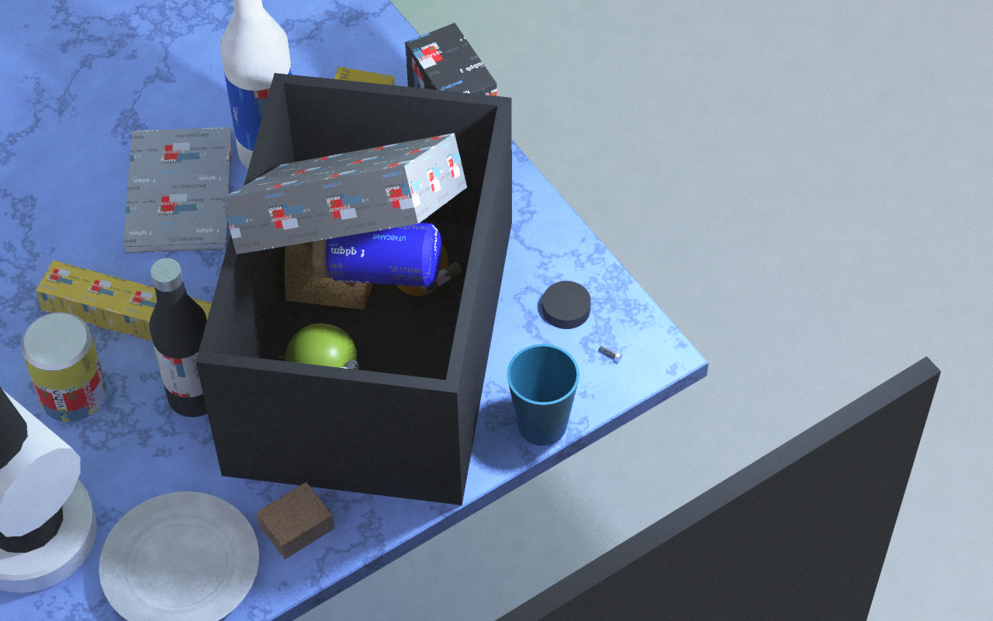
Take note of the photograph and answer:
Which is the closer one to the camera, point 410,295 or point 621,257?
point 410,295

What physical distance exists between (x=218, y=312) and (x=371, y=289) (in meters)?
0.314

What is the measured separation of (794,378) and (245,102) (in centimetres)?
120.7

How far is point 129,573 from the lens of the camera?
85.45 inches

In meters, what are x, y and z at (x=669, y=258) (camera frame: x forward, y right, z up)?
(3.395, 0.280, 0.085)

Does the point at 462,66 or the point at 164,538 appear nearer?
the point at 164,538

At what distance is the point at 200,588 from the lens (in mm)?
2163

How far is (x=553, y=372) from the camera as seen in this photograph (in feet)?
7.364

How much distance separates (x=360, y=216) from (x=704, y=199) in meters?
1.481

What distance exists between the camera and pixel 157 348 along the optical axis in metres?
2.195

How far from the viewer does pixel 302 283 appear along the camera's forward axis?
91.90 inches

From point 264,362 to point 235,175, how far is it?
47.3cm

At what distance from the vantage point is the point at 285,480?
223.3cm

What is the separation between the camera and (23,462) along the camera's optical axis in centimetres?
201.6

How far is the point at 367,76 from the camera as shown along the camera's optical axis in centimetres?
252.9

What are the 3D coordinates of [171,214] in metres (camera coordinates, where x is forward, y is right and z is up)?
(2.431, -0.376, 0.111)

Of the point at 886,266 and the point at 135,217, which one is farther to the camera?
the point at 886,266
